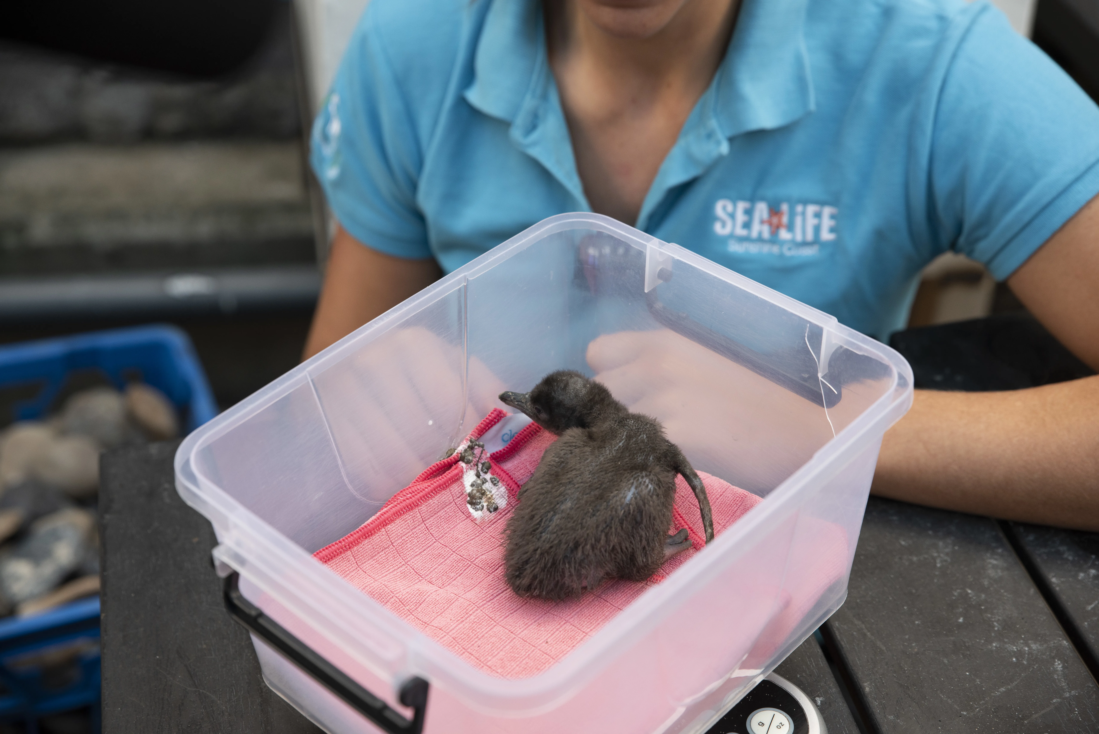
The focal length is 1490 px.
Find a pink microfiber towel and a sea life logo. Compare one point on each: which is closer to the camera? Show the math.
Pink microfiber towel: at (466, 555), depth ≈ 83.3 cm
Sea life logo: at (775, 227), depth ≈ 100.0 cm
Depths: 83.3 < 100.0
Answer: pink microfiber towel
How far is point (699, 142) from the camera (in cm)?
97.5
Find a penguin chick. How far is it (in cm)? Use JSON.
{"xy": [595, 493], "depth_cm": 80.4}
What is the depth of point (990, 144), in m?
0.916
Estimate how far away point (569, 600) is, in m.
0.801
